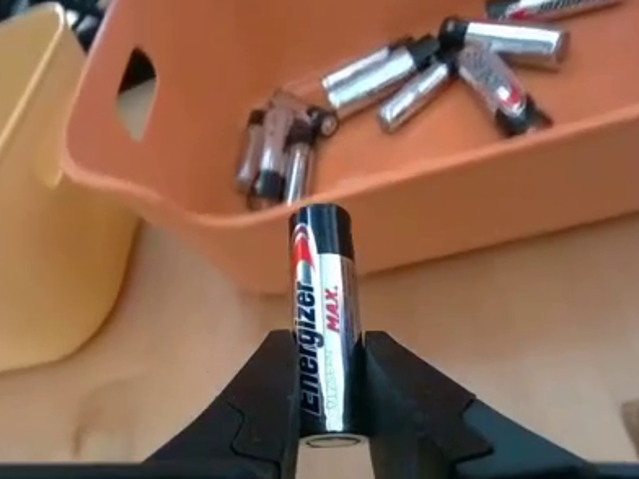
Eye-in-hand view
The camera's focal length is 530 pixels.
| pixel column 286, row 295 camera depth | 18.5 centimeters |
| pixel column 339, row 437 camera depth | 8.8 centimeters |
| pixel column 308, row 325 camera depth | 9.7 centimeters |
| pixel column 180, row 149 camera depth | 19.8 centimeters |
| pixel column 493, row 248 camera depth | 16.5 centimeters |
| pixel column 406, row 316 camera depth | 16.3 centimeters |
